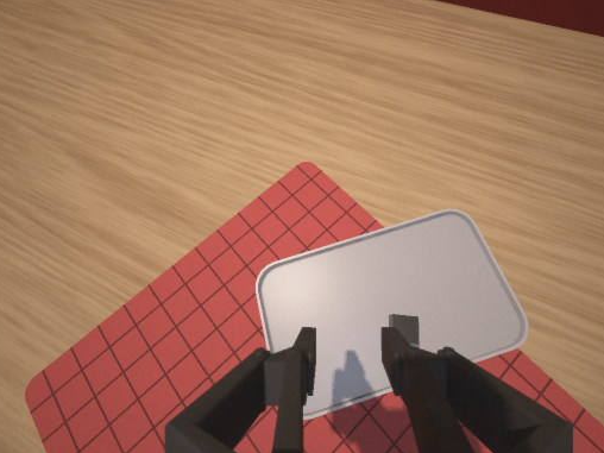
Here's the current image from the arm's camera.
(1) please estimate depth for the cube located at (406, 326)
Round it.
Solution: The camera is 22 cm from the cube located at (406, 326).
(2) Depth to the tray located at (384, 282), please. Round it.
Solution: Maybe 26 cm.
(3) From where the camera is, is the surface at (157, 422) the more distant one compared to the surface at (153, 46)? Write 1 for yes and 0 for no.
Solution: 0
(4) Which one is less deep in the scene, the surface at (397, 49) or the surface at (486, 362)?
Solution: Looks like the surface at (486, 362).
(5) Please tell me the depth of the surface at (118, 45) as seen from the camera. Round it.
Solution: Approximately 46 cm.
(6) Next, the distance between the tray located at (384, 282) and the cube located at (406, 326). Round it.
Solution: roughly 5 cm
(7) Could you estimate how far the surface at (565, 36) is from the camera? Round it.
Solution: About 34 cm.
